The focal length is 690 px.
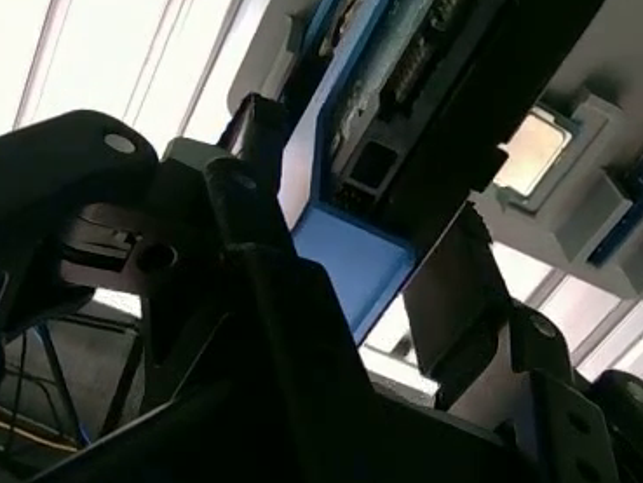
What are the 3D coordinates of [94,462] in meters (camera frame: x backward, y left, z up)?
(-0.065, 0.021, -0.021)

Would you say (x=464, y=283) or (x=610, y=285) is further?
(x=610, y=285)

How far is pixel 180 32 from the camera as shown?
0.859ft

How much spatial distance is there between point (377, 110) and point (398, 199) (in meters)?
0.01

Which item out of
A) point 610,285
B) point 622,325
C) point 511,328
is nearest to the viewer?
point 511,328

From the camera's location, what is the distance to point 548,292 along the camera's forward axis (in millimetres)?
327

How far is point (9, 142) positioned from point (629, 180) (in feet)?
0.81

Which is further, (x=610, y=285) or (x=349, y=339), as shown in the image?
(x=610, y=285)

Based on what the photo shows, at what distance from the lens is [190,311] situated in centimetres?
10.6

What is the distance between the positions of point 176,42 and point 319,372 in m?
0.21

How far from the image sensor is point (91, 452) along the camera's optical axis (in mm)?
67

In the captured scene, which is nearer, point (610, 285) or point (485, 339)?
point (485, 339)

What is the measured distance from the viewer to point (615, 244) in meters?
0.27

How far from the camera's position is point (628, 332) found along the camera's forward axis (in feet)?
1.11

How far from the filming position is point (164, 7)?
0.842 feet

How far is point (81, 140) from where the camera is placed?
0.10 meters

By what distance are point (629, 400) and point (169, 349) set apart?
0.07m

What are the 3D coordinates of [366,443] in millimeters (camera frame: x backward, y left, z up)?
(-73, -5, -21)

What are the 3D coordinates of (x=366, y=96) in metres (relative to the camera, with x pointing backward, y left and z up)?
(-0.120, -0.008, 0.025)

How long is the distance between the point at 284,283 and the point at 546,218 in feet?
0.73

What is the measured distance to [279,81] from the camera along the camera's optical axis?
0.24 meters

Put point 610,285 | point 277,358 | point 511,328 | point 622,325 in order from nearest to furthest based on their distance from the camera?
point 277,358, point 511,328, point 610,285, point 622,325

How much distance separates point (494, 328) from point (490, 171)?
0.03m
